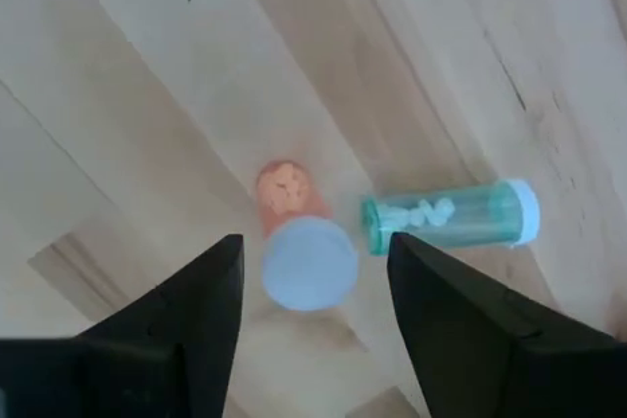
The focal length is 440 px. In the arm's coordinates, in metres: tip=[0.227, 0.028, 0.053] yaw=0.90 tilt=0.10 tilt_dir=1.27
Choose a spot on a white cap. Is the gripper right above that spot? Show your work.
White cap: pixel (522, 190)
Spot straight below the gripper: (291, 178)
Gap right in the picture ≈ 0.087 m
Gap up in the picture ≈ -0.004 m
Picture right, in the arm's axes = (cos(yaw), sin(yaw)) = (cos(0.90), sin(0.90)) = (0.622, 0.783)
Picture up, in the arm's axes = (-sin(yaw), cos(yaw)) = (-0.783, 0.622)
Move = gap right × picture right + gap up × picture up = 0.087 × (0.622, 0.783) + (-0.004) × (-0.783, 0.622) = (0.057, 0.066) m
Goal = tip + move = (0.227, 0.028) + (0.057, 0.066) = (0.284, 0.094) m
Length of the move = √(0.057² + 0.066²) = 0.087 m
Lined up (within 0.02 m)? 0.087 ≥ 0.02, so no
